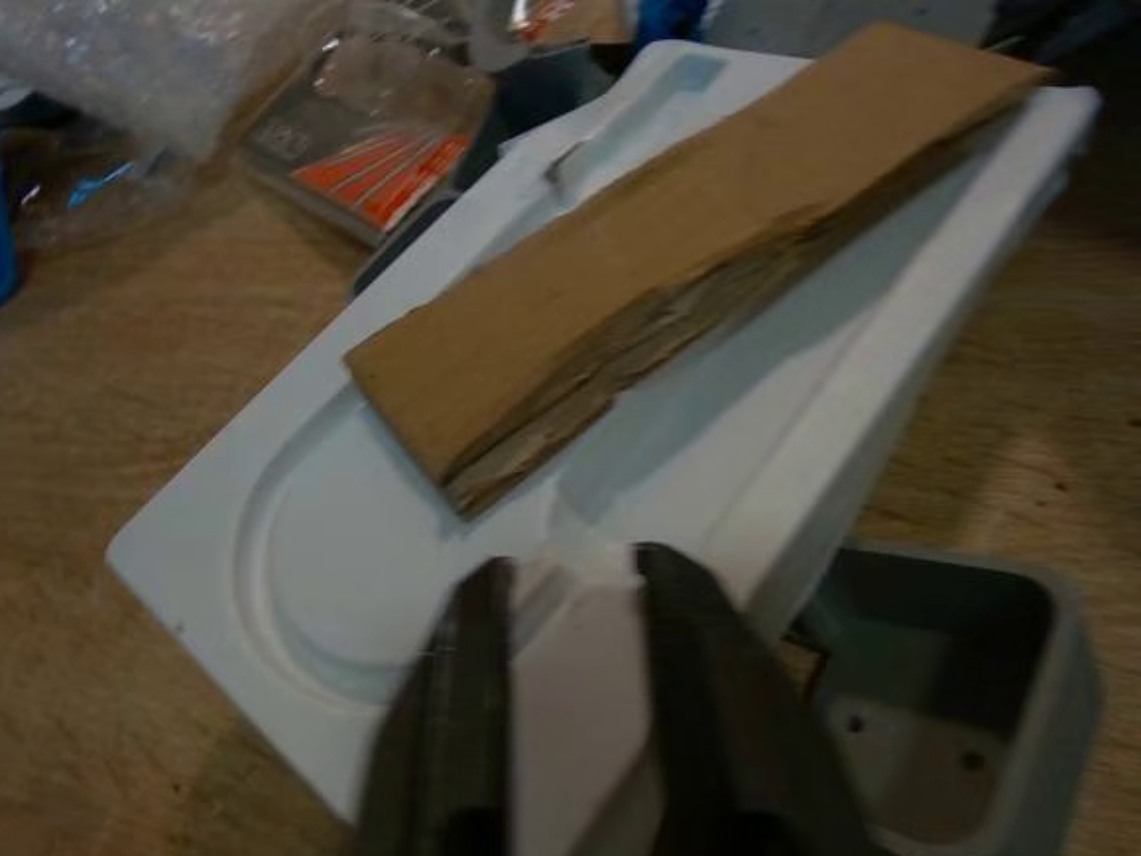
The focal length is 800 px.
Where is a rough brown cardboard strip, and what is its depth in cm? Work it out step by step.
Pixel: (669, 258)
Edges: (402, 441), (945, 44)
Size in the image = √((945 − 402)² + (441 − 44)²) = 673 px
Real size ≈ 13.8 cm
Depth = focal length × real size ÷ size in the image = 800 × 13.8 ÷ 673 = 16.4 cm
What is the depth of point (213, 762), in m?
0.201
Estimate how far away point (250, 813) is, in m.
0.191
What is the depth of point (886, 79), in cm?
16.3
